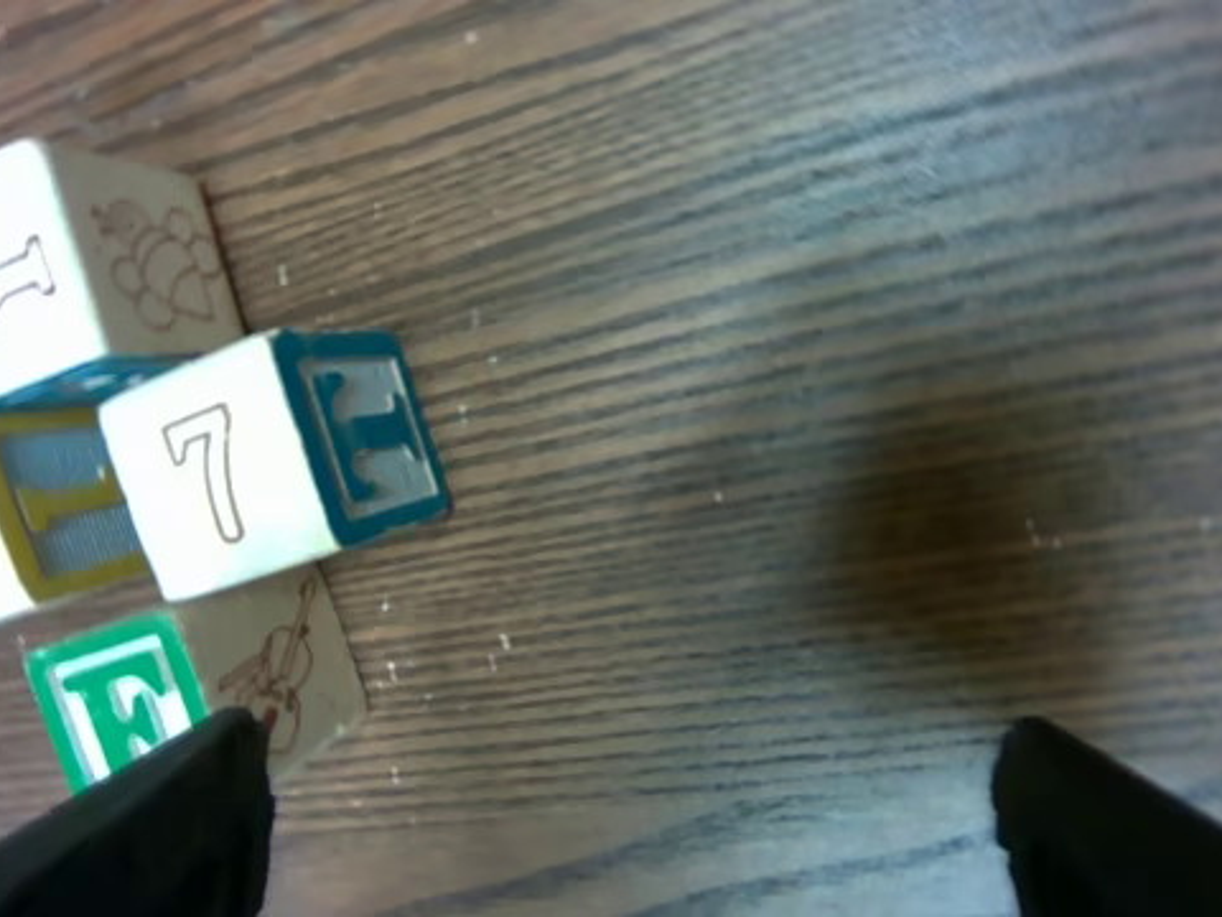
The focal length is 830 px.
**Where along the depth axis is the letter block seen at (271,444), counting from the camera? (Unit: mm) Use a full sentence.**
The range from the camera to the letter block seen at (271,444) is 104 millimeters.

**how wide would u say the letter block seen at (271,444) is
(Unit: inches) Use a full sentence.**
The real-world width of the letter block seen at (271,444) is close to 1.1 inches.

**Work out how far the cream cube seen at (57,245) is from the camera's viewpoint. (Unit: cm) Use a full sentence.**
From the lens, the cream cube seen at (57,245) is about 11.0 centimeters away.

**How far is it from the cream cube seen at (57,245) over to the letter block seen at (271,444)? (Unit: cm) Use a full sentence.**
The direct distance between the cream cube seen at (57,245) and the letter block seen at (271,444) works out to 4.2 centimeters.

